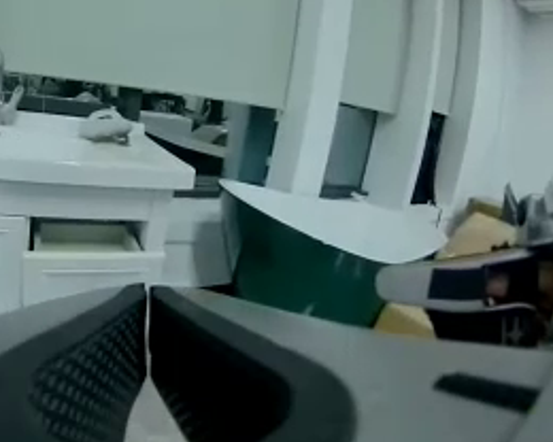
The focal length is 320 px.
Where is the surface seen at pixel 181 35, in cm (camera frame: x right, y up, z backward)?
(-36.9, 80.7, -120.8)

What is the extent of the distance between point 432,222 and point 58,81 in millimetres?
2689

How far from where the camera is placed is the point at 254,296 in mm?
1228

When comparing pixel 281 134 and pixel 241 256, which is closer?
pixel 241 256

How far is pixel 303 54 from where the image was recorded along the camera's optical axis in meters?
1.56

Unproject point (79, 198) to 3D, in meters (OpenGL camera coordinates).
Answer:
(-0.426, 0.032, -0.625)

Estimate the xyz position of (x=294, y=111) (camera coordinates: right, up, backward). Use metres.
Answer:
(0.113, 0.548, -1.646)

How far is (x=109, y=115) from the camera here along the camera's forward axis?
2.933ft

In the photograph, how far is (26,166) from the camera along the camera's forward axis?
0.49 meters

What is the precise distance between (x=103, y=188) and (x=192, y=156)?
1255 millimetres

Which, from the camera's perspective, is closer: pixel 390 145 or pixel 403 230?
pixel 403 230

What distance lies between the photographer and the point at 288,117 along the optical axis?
1684mm

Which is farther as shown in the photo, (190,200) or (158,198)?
(190,200)

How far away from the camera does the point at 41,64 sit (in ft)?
2.96

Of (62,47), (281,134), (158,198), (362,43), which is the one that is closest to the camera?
(158,198)

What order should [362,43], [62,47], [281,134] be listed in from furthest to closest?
[362,43]
[281,134]
[62,47]

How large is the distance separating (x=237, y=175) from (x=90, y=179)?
4.951 feet

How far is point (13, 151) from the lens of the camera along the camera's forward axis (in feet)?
1.73

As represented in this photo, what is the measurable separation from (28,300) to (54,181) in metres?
0.26

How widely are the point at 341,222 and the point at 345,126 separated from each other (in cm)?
96.6

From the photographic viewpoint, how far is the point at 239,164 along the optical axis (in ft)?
6.74

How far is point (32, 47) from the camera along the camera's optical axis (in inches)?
33.60

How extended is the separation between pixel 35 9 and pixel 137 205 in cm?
93.9
